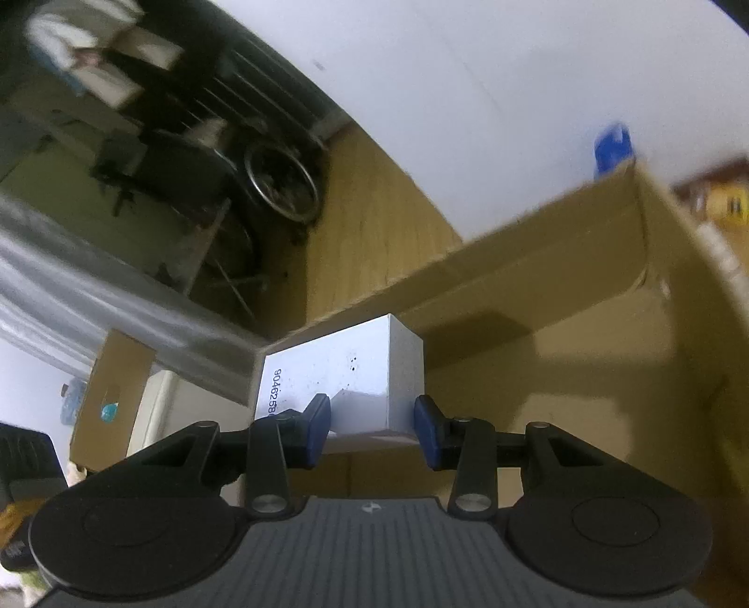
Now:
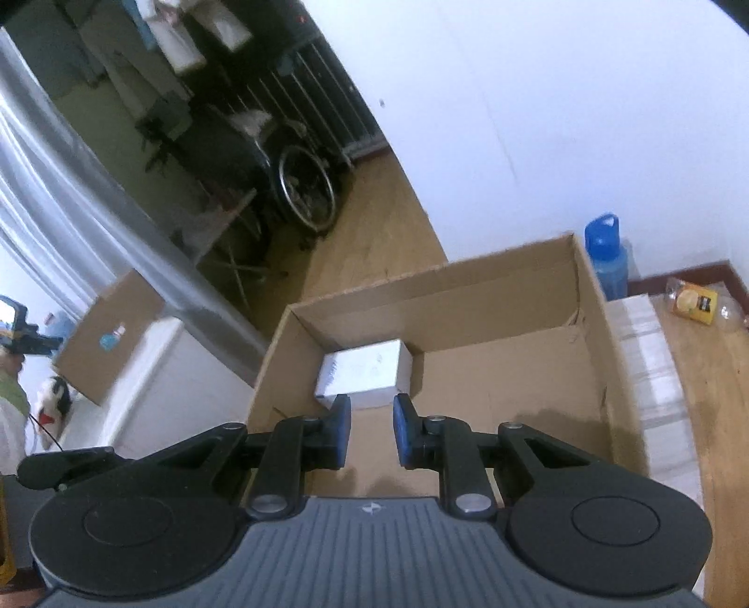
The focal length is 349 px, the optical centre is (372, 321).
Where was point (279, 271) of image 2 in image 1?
[279, 273]
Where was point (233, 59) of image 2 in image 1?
[171, 76]
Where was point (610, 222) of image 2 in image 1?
[619, 137]
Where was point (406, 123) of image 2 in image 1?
[358, 79]
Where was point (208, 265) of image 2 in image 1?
[202, 290]
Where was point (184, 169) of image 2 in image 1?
[153, 201]
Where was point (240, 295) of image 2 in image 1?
[245, 310]
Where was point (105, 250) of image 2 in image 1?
[90, 311]
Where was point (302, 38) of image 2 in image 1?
[233, 36]
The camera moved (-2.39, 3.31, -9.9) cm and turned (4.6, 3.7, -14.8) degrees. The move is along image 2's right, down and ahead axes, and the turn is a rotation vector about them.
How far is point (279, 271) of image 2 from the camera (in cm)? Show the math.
Same point in image 1: (279, 273)
Lens distortion: small
Without the rotation = (279, 273) rotated by (-4.6, -3.7, 14.8) degrees = (268, 275)
Shift in x = 268 - 279 = -11 px
Pixels from centre = 268 - 372 = -104 px
Depth = (focal length · move right - pixels from centre · move ahead) / shift = (349 · (-2.39) - (-104) · (-9.9)) / (-11) = (-834.11 - 1029.6) / (-11) = -1863.71 / (-11) = 169.4 cm
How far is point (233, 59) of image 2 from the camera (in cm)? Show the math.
Same point in image 1: (171, 76)
Lens distortion: too large to triangulate
Estimated depth ≈ 154.0 cm
